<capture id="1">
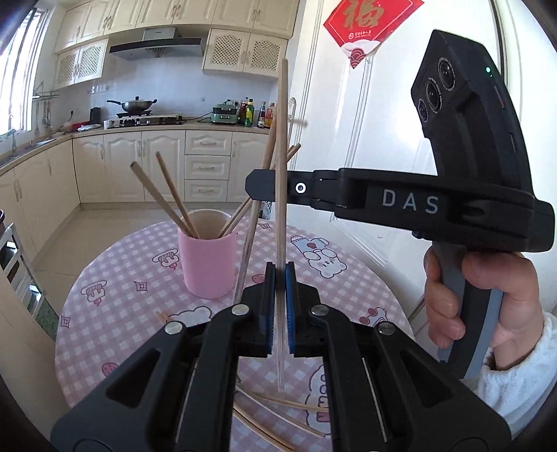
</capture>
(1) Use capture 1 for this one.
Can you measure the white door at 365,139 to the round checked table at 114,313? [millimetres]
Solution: Between the white door at 365,139 and the round checked table at 114,313, the distance is 658 mm.
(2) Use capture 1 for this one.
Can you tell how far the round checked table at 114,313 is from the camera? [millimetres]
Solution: In camera coordinates, the round checked table at 114,313 has a depth of 210 mm.
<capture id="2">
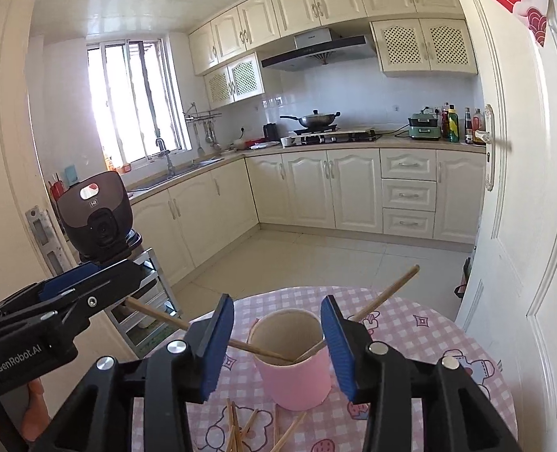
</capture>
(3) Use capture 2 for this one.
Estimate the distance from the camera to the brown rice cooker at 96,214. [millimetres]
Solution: Relative to the camera, the brown rice cooker at 96,214 sits at a depth of 677 mm.
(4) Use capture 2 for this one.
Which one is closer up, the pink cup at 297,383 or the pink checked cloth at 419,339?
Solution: Of the pink cup at 297,383 and the pink checked cloth at 419,339, the one in front from the camera's view is the pink cup.
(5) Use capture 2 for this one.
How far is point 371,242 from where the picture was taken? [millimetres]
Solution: From the lens, point 371,242 is about 1866 mm away.
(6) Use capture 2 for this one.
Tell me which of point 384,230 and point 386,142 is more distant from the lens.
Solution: In terms of distance to the camera, between point 384,230 and point 386,142 the larger belongs to point 384,230.
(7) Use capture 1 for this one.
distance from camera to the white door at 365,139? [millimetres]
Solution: The estimated depth of the white door at 365,139 from the camera is 528 mm.
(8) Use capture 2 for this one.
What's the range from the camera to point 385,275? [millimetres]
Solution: The distance from the camera to point 385,275 is 1471 mm.
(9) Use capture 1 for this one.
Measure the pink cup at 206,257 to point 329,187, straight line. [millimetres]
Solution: The pink cup at 206,257 and point 329,187 are 207 mm apart.
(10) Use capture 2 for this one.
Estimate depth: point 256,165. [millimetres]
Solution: Point 256,165 lies at roughly 2184 mm from the camera.
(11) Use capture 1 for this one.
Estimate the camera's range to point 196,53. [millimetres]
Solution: The camera is separated from point 196,53 by 1505 mm.
